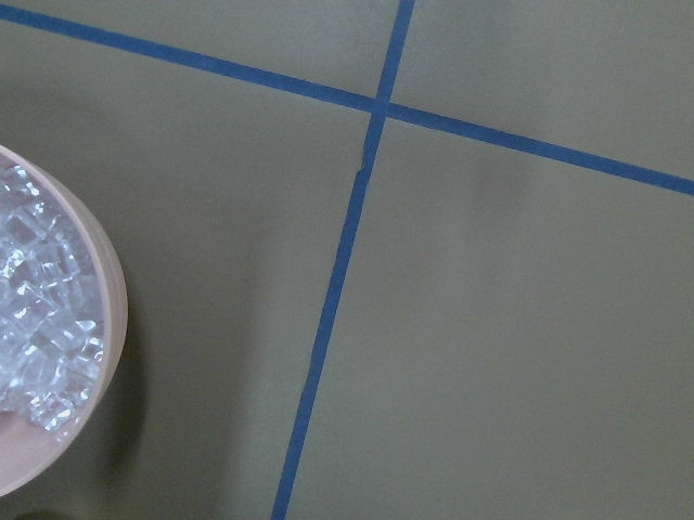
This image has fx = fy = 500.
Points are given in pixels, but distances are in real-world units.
**Question:** Measure how far the spot at pixel (106, 225) and the spot at pixel (168, 379) are from each other. Answer in a sentence.
**Answer:** The distance is about 11.6 cm.

**Question:** Measure how far the spot at pixel (436, 24) and the spot at pixel (124, 36) are from each other. Answer in a sentence.
**Answer:** The distance is about 21.3 cm.

**Question:** Measure how far the spot at pixel (644, 489) and the spot at pixel (612, 262) are from each other. Answer in a sentence.
**Answer:** The distance is about 17.1 cm.

**Question:** From this vantage point, how far off is the spot at pixel (60, 40)? Answer in a sentence.
**Answer:** It's roughly 33.8 cm from the lens.

**Question:** Give the depth of the spot at pixel (168, 379) relative to the camera. Tell me briefly.
**Answer:** Looks like 35.4 cm.

**Question:** From where this photo was taken, how far away is the spot at pixel (124, 36)? Answer in a sentence.
**Answer:** The camera is 33.9 cm from the spot at pixel (124, 36).

**Question:** What is the distance between the camera and the spot at pixel (106, 225)? Tell me briefly.
**Answer:** Maybe 34.6 cm.

